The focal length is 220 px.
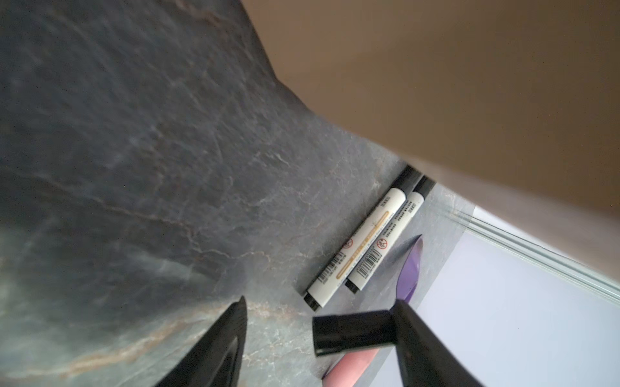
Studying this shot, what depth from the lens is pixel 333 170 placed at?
0.394ft

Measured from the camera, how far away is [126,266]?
0.227 ft

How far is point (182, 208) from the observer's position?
74mm

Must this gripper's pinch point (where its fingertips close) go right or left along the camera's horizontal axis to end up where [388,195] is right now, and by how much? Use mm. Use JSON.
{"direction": "right", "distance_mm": 59}

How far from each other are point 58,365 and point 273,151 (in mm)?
93

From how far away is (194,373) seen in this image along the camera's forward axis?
2.45 inches

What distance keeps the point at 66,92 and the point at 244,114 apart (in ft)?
0.137

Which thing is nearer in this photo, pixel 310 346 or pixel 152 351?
pixel 152 351

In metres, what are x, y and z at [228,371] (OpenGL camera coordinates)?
(-0.032, -0.062, -0.080)

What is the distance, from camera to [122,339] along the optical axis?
0.077 meters

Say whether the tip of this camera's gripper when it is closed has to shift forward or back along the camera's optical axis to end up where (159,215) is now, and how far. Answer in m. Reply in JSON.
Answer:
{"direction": "back", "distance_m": 0.024}

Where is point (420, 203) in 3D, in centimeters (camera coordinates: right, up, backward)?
(9.9, -1.2, -20.3)

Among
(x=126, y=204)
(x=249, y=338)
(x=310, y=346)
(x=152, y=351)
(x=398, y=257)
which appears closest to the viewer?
(x=126, y=204)

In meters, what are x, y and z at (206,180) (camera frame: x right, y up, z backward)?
(-0.038, 0.003, -0.076)

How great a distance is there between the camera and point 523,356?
1.650ft

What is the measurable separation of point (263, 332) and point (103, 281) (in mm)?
94

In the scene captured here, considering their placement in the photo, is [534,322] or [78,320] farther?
[534,322]

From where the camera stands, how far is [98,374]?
0.249 feet

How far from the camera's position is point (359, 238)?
0.514 ft

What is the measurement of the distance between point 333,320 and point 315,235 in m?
0.049

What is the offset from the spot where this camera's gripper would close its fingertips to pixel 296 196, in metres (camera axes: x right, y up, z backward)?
(-0.008, 0.048, -0.014)

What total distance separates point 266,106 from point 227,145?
0.020 m

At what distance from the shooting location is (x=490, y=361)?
1.672ft

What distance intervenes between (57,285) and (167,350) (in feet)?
0.167

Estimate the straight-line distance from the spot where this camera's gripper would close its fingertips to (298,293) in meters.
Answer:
0.053

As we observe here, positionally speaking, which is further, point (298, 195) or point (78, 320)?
point (298, 195)

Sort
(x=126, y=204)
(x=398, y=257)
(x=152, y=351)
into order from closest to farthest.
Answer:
(x=126, y=204) → (x=152, y=351) → (x=398, y=257)
